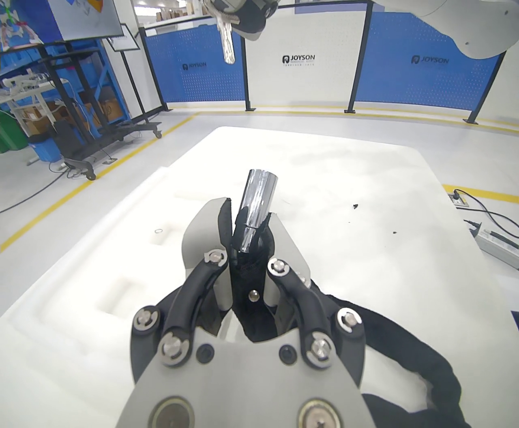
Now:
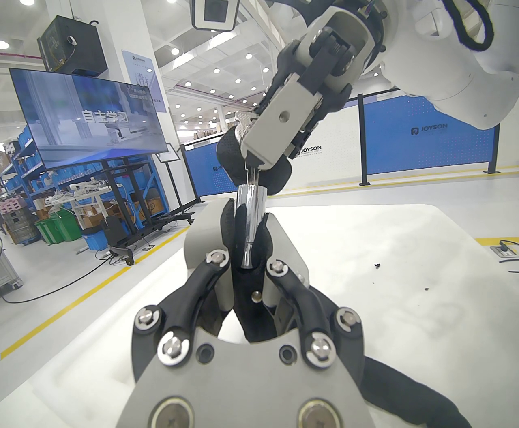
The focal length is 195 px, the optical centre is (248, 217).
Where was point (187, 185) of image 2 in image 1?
[149, 85]
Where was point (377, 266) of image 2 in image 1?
[355, 206]
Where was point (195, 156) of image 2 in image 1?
[159, 46]
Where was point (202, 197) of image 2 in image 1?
[169, 104]
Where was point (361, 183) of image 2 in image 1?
[346, 110]
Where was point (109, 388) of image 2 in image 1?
[98, 319]
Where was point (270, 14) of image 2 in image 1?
out of view
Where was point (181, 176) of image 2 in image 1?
[142, 73]
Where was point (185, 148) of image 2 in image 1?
[146, 33]
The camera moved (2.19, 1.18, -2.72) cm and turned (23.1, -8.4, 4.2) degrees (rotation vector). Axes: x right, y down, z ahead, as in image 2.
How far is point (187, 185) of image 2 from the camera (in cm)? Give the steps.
Match in image 1: (149, 85)
Lens distortion: too large to triangulate
Depth ≈ 391.5 cm
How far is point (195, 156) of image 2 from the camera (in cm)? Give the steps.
Match in image 1: (159, 46)
Lens distortion: too large to triangulate
Depth ≈ 369.5 cm
